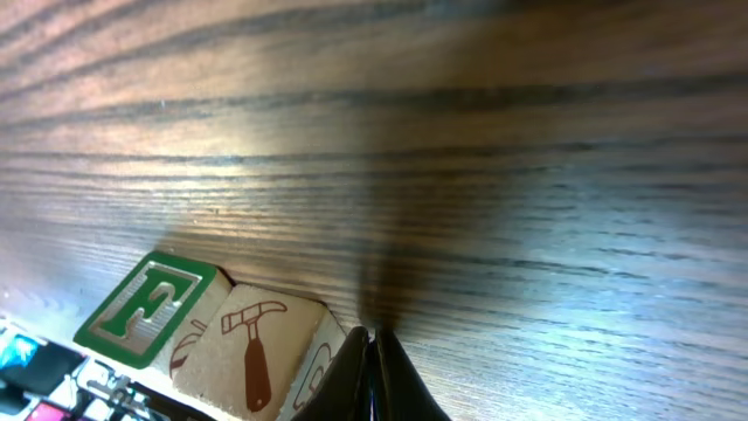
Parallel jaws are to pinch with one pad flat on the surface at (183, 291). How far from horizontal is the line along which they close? 4°.
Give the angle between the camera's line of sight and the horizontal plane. 38°.
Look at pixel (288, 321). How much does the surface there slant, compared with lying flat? 88°.
